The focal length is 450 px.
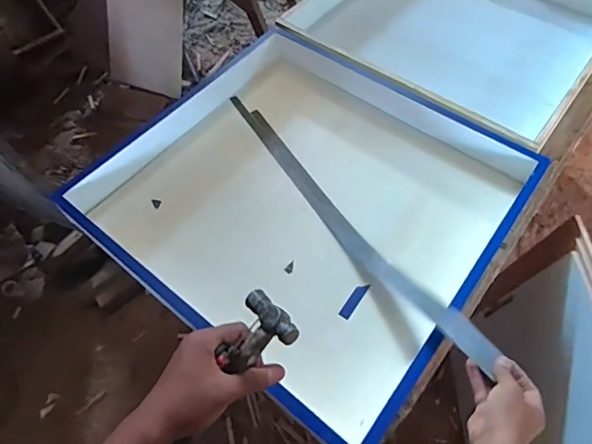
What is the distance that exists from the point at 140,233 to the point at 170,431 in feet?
2.066

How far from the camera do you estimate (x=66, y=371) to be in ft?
5.483

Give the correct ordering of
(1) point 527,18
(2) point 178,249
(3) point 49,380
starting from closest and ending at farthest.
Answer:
1. (2) point 178,249
2. (1) point 527,18
3. (3) point 49,380

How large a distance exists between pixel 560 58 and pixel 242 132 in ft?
3.146

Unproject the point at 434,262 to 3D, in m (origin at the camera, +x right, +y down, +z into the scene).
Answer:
(0.312, 0.089, 1.007)

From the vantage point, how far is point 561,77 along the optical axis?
1.230m

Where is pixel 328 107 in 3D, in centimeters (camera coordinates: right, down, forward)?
(8.9, -31.1, 119.7)

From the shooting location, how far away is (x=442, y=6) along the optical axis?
1357 mm

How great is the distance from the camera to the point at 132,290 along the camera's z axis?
1.751 metres

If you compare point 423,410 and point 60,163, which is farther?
point 60,163

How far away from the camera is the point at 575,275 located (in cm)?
105.6

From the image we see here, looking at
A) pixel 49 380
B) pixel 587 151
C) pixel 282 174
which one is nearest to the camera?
pixel 282 174

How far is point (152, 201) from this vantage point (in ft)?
3.373

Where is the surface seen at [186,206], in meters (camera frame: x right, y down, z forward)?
(-0.248, -0.039, 1.052)

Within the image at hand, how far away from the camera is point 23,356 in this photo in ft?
5.494

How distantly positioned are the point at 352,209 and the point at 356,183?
7.3cm

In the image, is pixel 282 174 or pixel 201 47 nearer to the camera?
pixel 282 174

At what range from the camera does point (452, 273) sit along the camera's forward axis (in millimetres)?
1000

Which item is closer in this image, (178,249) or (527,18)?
(178,249)

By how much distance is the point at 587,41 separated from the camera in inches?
49.43

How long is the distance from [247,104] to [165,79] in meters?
1.192

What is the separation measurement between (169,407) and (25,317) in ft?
5.325

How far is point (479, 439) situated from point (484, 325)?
2.933 feet
